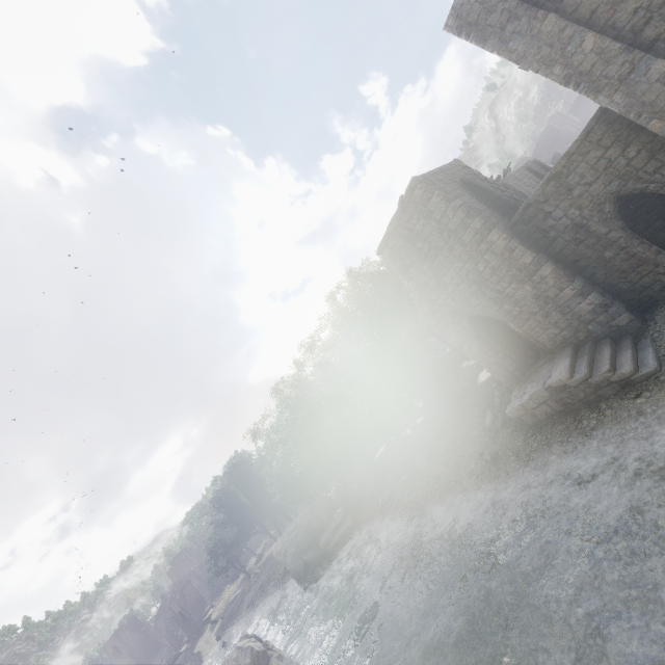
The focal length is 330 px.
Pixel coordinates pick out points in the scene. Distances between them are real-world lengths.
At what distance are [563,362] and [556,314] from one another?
205cm

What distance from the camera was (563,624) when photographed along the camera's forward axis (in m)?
8.75

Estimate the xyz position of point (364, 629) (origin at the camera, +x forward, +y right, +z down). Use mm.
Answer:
(17047, 1625, 15209)

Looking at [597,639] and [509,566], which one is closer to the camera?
[597,639]

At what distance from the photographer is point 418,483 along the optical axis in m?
21.4

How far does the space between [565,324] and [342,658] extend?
19672mm

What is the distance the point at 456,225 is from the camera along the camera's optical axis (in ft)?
48.2

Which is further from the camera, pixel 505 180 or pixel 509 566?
pixel 505 180

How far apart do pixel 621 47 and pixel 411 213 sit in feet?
26.4

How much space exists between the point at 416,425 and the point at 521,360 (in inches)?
577

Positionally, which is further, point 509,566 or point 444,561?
point 444,561

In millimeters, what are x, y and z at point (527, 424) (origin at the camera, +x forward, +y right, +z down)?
(14883, 8720, 4116)

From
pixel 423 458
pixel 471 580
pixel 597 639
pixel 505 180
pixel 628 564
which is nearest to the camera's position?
pixel 597 639

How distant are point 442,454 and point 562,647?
12194 millimetres

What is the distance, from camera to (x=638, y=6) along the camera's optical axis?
30.3 ft

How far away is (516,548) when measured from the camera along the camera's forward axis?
1178cm

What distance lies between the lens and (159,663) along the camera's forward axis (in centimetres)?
6562

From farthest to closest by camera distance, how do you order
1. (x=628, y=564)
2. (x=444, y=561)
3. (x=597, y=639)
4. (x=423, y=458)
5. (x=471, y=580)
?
(x=423, y=458) → (x=444, y=561) → (x=471, y=580) → (x=628, y=564) → (x=597, y=639)

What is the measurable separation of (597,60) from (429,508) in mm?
19988

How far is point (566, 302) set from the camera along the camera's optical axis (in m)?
13.7

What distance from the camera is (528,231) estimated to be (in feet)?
46.7

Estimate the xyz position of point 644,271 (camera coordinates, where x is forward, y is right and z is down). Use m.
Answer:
(12.65, 11.88, -2.31)

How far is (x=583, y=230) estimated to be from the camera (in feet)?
43.0
